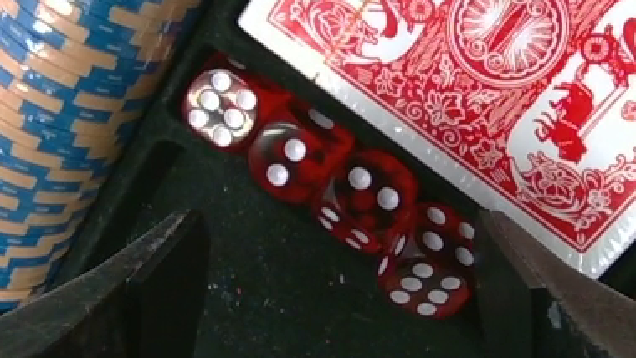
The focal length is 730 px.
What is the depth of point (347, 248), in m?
0.179
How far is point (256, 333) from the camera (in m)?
0.193
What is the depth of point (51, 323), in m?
0.088
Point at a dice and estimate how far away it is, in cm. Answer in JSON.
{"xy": [362, 204], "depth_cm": 15.3}
